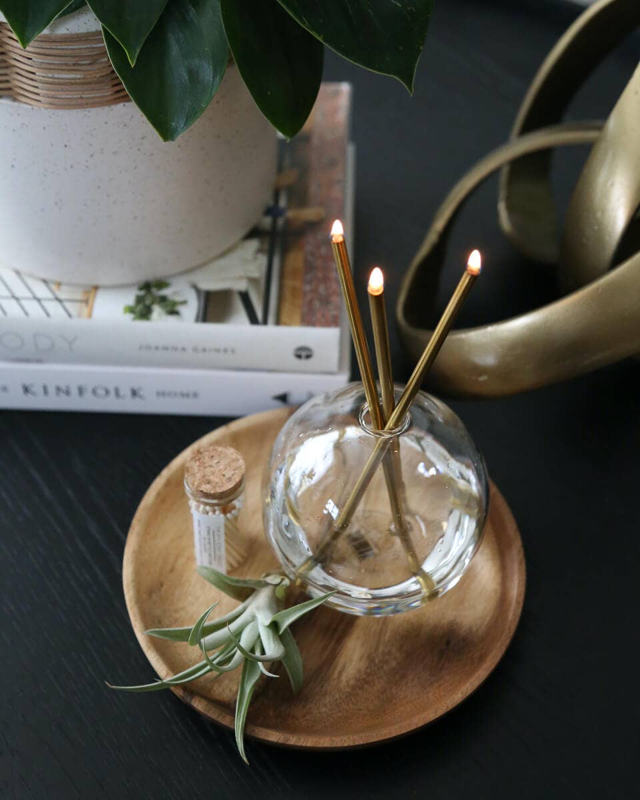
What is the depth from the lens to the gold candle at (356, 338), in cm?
36.6
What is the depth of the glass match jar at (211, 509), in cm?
45.3
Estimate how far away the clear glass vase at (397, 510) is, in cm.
43.5
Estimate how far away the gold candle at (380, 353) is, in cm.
35.8
